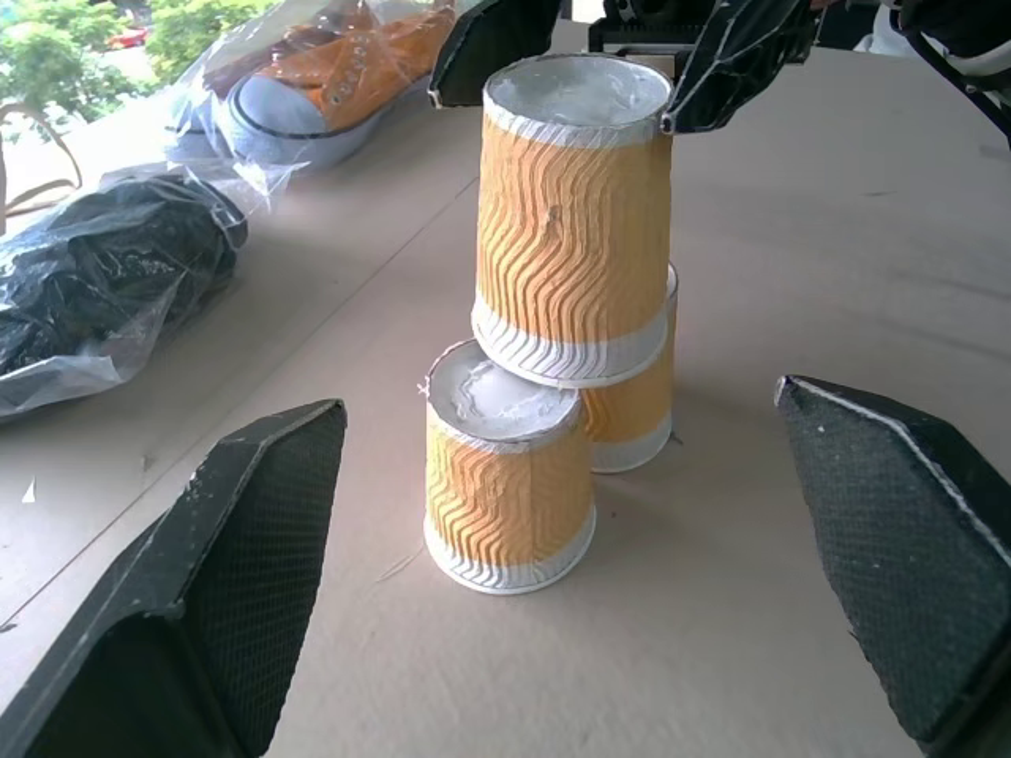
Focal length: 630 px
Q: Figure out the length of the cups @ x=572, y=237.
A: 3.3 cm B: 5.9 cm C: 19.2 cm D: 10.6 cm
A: D
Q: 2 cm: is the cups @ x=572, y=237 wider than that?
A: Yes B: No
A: A
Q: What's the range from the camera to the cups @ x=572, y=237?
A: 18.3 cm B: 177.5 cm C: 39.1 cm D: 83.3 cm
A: A
